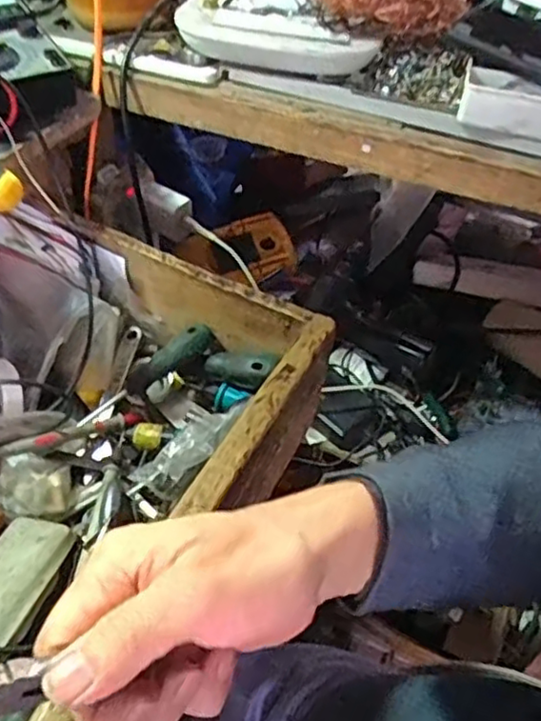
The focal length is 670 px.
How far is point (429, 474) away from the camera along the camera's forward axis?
0.332 m

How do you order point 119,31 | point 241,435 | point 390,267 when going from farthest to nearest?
point 390,267
point 119,31
point 241,435

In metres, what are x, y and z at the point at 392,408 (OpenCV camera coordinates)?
(0.141, 0.055, 0.785)

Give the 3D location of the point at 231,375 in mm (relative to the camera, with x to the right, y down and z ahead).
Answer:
(-31, 12, 527)

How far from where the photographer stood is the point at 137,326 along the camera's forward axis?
22.05 inches

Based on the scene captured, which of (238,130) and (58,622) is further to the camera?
(238,130)

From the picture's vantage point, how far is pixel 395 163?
501mm

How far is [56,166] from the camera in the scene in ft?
1.797

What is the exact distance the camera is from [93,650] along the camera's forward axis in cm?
23.8

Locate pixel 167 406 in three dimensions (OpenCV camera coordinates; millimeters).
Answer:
(-85, 37, 543)

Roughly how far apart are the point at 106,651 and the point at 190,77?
448mm

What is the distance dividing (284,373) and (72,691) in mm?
256

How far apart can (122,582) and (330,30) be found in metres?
0.443

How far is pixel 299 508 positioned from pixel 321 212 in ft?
2.329

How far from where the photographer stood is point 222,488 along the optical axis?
383 mm

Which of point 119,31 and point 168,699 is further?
point 119,31

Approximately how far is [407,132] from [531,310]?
39.2cm

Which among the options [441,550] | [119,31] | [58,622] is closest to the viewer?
[58,622]

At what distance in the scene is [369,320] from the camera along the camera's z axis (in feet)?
2.687

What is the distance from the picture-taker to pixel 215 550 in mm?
257

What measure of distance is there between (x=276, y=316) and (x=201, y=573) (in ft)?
0.929

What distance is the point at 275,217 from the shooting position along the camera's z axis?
0.906 meters

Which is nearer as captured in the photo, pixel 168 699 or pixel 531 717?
pixel 168 699
